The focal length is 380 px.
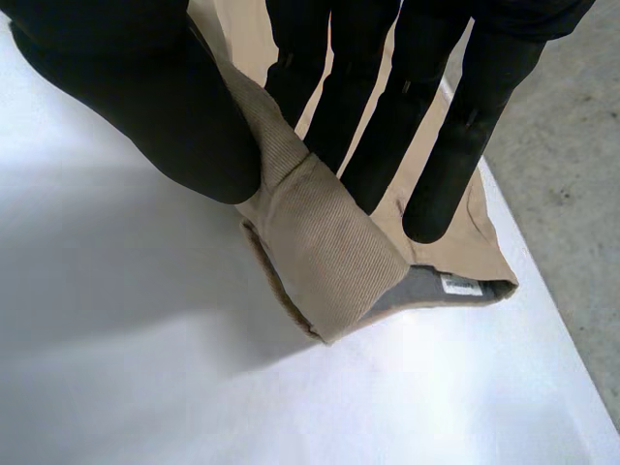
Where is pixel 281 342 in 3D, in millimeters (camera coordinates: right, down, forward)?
(-12, 54, 183)

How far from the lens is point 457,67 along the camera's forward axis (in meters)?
0.641

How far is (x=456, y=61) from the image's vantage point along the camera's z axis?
2.104 ft

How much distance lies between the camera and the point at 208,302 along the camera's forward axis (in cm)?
16.8

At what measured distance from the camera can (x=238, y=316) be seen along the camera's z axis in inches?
6.87

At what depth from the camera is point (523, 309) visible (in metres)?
0.456

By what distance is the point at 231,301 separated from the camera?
175 mm

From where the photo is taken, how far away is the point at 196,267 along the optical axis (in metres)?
0.171

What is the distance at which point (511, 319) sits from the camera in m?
0.415

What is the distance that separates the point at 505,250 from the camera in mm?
508

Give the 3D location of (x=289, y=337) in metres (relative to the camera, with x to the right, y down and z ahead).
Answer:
(-0.009, 0.053, 0.188)
